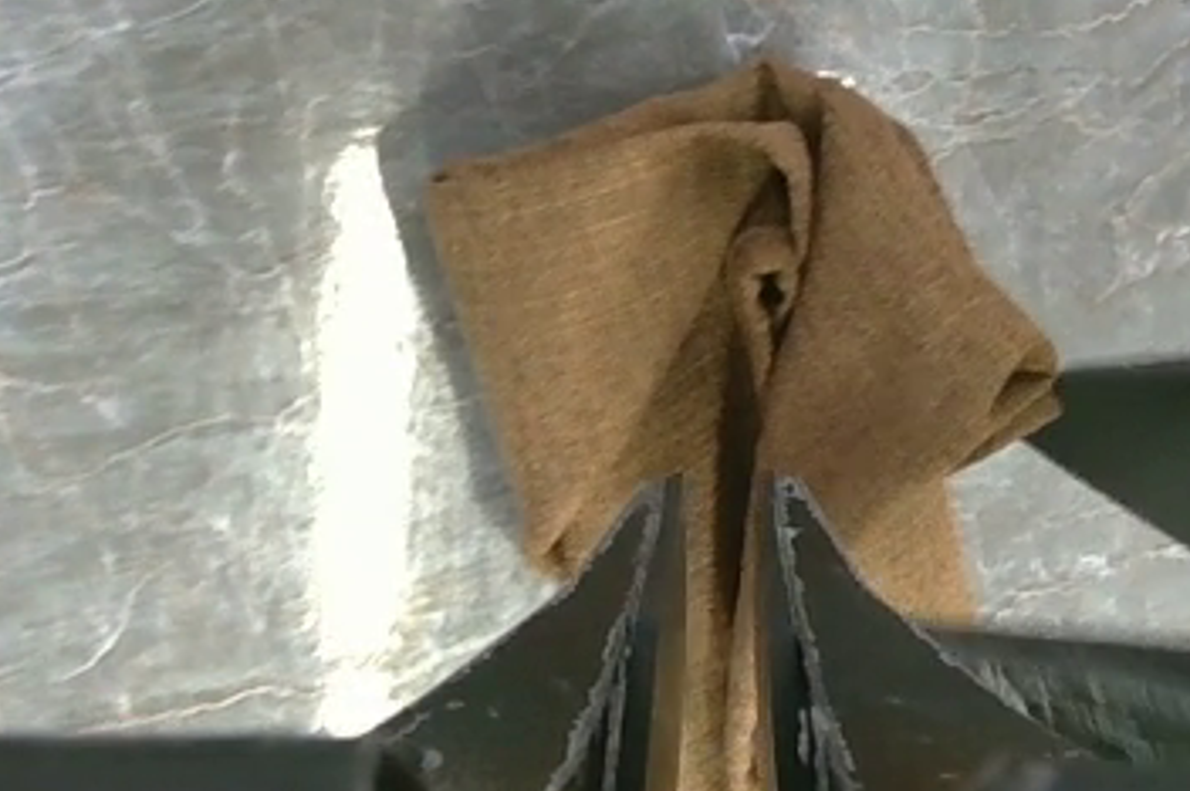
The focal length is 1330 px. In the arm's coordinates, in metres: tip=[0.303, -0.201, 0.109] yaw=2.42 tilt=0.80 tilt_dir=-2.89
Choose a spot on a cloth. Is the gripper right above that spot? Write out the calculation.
Cloth: pixel (725, 289)
Spot straight below the gripper: (457, 349)
Gap right in the image ≈ 0.043 m
Gap up in the image ≈ 0.009 m
Image right, in the arm's axes = (cos(yaw), sin(yaw)) = (cos(2.42), sin(2.42)) = (-0.751, 0.661)
Image up, in the arm's axes = (-sin(yaw), cos(yaw)) = (-0.661, -0.751)
Move = gap right · image right + gap up · image up = 0.043 · (-0.751, 0.661) + 0.009 · (-0.661, -0.751) = (-0.038, 0.022) m
Target = tip + move = (0.303, -0.201) + (-0.038, 0.022) = (0.265, -0.179) m
Distance to move = √((-0.038)² + 0.022²) = 0.044 m
Lined up (within 0.02 m)? 0.044 ≥ 0.02, so no
